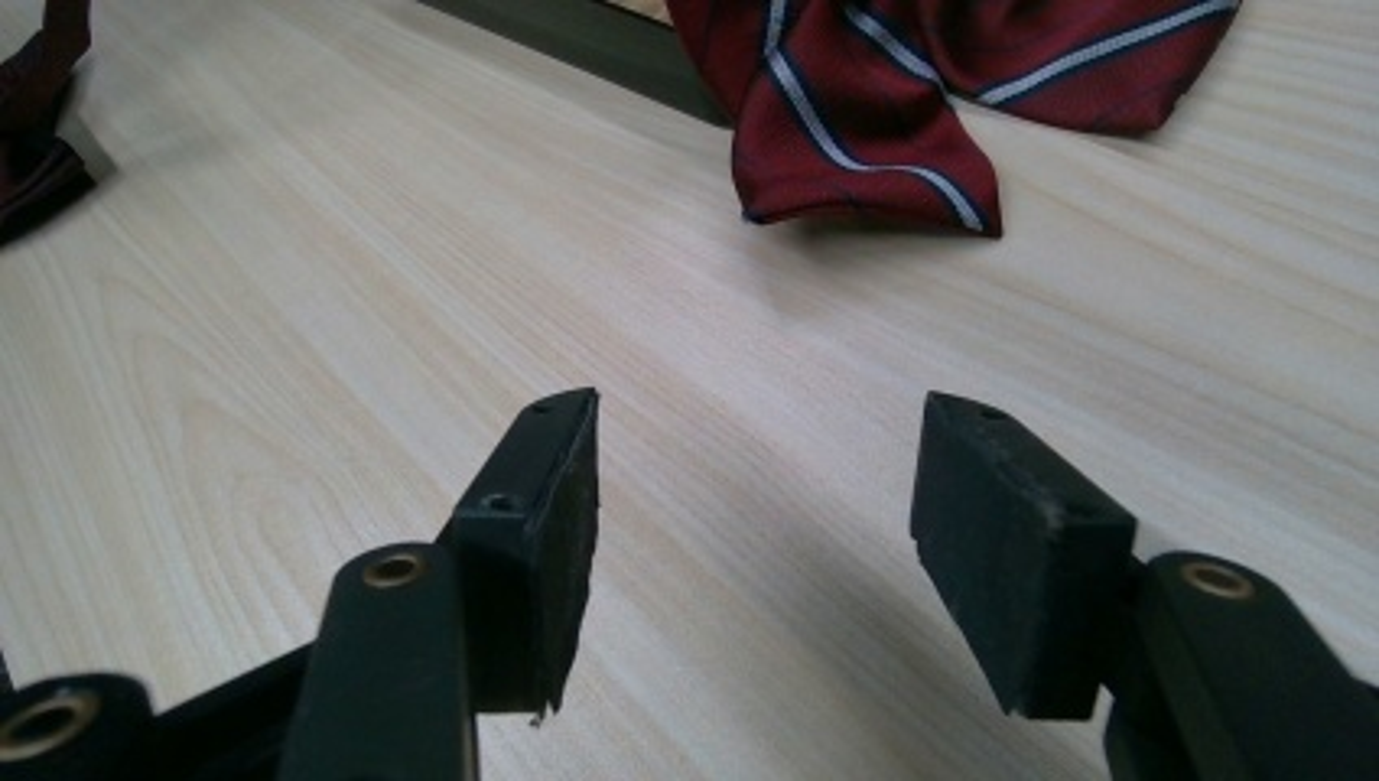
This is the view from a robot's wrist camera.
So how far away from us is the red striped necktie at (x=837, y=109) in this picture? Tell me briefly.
0.170 metres.
